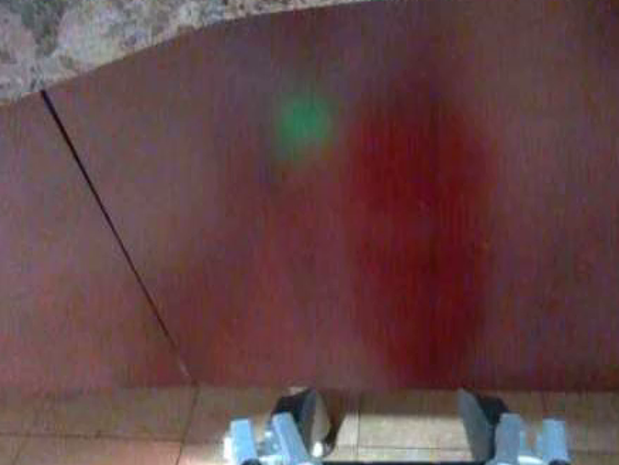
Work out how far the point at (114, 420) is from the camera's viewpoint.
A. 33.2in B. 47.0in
A

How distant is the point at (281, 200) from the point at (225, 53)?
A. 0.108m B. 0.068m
A

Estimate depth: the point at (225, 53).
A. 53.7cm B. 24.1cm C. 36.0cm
C

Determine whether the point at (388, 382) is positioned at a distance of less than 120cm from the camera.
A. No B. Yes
B

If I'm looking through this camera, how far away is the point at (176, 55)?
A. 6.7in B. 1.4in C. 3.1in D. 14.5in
D

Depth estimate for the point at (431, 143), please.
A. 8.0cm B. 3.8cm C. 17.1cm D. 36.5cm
D

